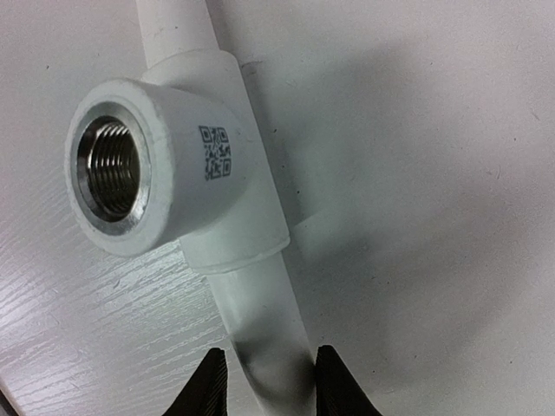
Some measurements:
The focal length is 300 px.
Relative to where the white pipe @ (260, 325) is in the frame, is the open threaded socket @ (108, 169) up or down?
Up.
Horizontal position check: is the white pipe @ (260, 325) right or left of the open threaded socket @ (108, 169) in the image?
Right.
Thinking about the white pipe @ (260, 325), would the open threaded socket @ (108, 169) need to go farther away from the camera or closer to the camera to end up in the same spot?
Farther.
